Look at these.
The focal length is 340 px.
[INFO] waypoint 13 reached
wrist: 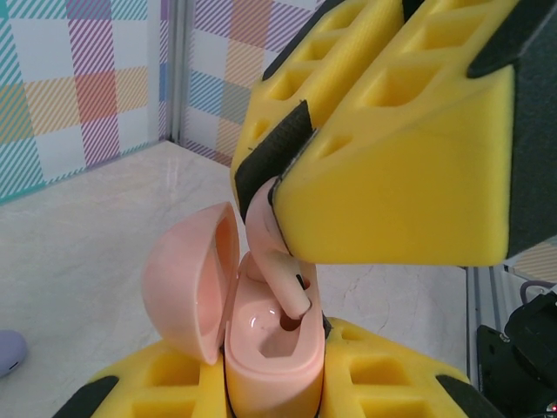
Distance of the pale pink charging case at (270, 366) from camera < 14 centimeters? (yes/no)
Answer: yes
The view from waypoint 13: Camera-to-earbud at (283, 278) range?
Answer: 7.1 centimeters from the camera.
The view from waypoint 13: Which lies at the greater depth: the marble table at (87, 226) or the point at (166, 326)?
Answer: The marble table at (87, 226), I'd say.
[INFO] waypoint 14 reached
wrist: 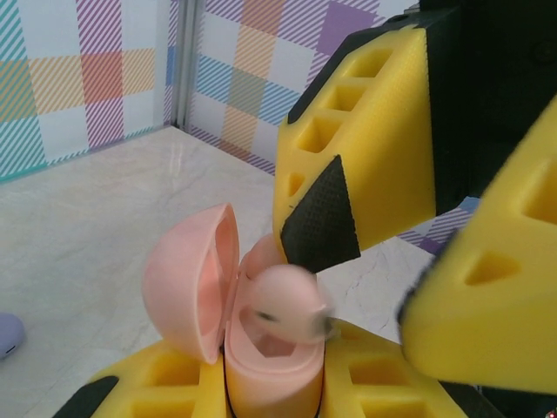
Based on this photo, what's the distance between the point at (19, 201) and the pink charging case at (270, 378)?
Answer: Roughly 57.8 centimeters.
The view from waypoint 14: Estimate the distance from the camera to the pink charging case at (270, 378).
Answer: I'd say 5.9 centimeters.
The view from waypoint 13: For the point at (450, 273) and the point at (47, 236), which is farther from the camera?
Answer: The point at (450, 273) is more distant.
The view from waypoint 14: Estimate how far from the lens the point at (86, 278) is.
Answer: Maybe 42.2 centimeters.
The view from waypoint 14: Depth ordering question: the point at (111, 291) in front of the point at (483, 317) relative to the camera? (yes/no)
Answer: no
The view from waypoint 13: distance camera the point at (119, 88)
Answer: Looks like 68.9 centimeters.
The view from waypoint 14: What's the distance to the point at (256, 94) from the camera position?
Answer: 76.2 centimeters or so.
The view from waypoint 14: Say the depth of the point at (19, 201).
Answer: Maybe 49.8 centimeters.
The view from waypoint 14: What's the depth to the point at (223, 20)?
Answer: I'd estimate 72.2 centimeters.
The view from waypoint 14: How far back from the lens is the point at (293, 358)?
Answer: About 6.1 centimeters.
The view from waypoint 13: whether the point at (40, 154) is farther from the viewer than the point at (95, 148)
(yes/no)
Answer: no
